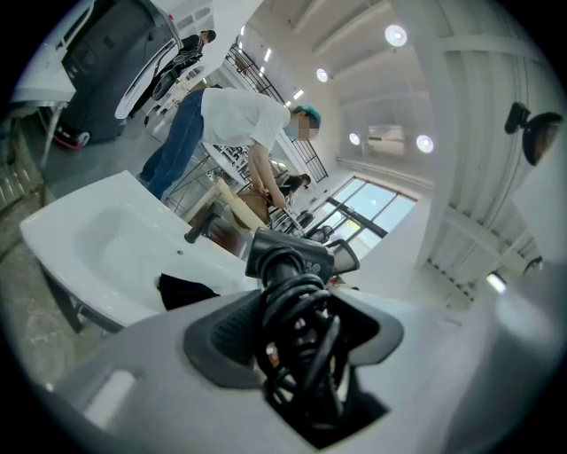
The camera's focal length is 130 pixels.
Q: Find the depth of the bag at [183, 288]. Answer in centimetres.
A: The camera is 37.4 cm from the bag at [183, 288].
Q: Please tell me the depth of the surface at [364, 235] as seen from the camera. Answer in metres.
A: It's 4.430 m away.
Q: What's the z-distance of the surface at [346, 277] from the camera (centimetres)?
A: Depth: 364.6 cm.
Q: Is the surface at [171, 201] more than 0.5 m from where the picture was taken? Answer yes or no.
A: Yes
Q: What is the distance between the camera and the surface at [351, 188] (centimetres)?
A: I'd say 597.9 cm.
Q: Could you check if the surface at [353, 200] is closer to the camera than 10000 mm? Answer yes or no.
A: Yes
